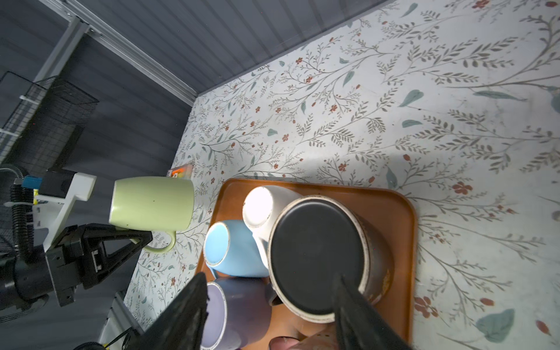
Direction in the image for moving the light green mug at x=152, y=204 to the blue mug at x=232, y=257? Pick up or down.
[a] up
[b] down
b

Name the horizontal side of the light green mug at x=152, y=204, as seen in the picture, where the gripper is.
[a] left
[b] right
b

fingertips to the right of the blue mug at x=232, y=257?
[a] Yes
[b] No
a

